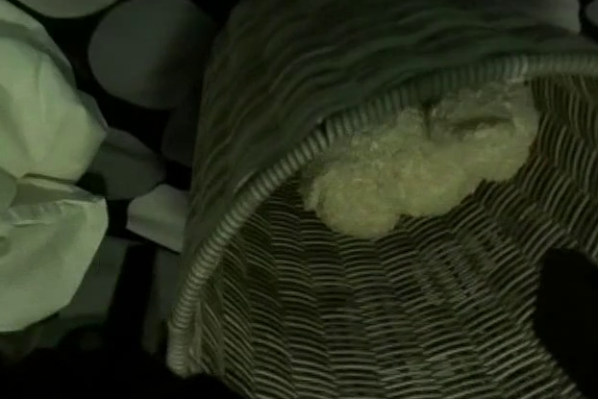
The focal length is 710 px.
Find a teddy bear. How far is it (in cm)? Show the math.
Position in the image: (409, 171)
Opposite edges: (305, 205), (539, 118)
Apparent span = √((539 - 305)² + (205 - 118)²) = 250 px
Actual span ≈ 15.8 cm
Distance from the camera = focal length × actual span / apparent span = 710 × 15.8 / 250 = 44.9 cm
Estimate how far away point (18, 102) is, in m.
0.472
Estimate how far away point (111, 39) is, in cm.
50.1
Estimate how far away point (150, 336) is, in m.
0.134
